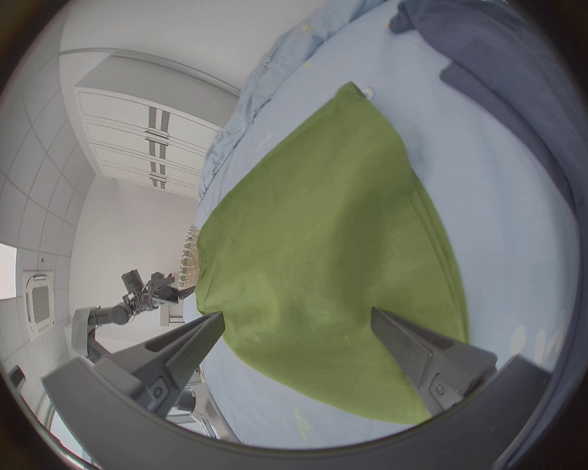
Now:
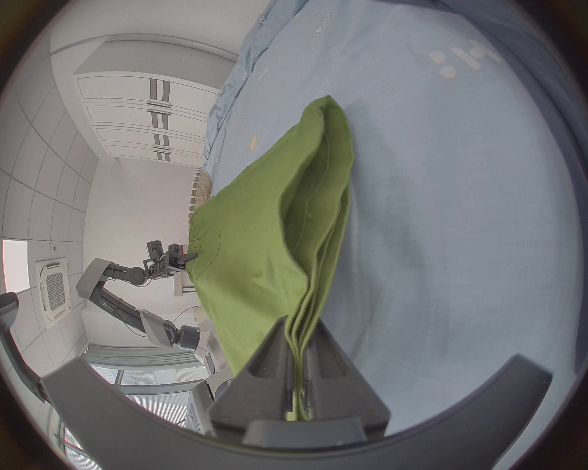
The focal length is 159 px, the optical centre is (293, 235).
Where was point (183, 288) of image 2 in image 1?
[169, 318]
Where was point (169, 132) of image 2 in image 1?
[166, 162]
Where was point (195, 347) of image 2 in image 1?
[191, 410]
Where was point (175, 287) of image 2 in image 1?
[161, 318]
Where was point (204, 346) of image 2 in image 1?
[201, 411]
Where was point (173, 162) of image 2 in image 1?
[168, 191]
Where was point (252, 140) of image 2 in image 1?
hidden
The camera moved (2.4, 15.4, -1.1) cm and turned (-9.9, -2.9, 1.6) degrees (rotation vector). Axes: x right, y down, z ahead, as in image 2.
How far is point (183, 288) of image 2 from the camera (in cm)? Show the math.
In image 1: (169, 318)
Lens distortion: too large to triangulate
Estimated depth ≈ 290.1 cm
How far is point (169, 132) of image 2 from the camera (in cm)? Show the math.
In image 1: (166, 162)
Lens distortion: too large to triangulate
Estimated depth ≈ 130.6 cm
